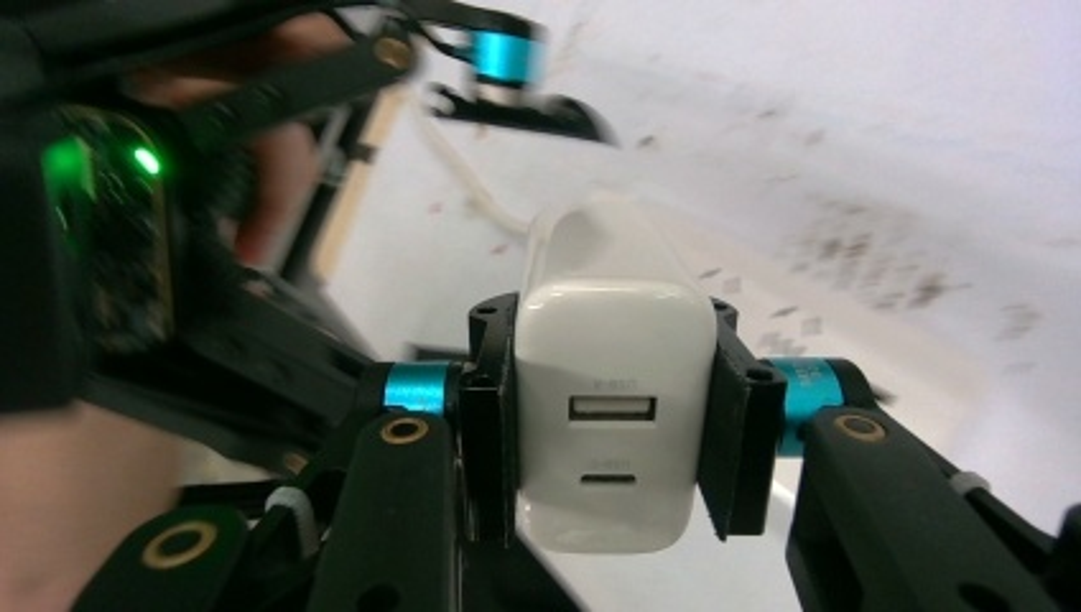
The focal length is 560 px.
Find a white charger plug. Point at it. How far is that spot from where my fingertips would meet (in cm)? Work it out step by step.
Where the fingertips would meet: at (583, 348), depth ≈ 11.2 cm
White charger plug: at (618, 322), depth ≈ 8.3 cm
Ahead = object depth − fingertip depth = 8.3 − 11.2 = -2.9 cm
Right of the fingertips ≈ 0.3 cm
Down from the fingertips ≈ -0.6 cm
Total distance = √(ahead² + right² + down²) = √((-2.9)² + 0.3² + (-0.6)²) = 3.0 cm
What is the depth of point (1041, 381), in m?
0.208
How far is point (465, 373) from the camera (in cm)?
8.3
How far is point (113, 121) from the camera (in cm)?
9.5
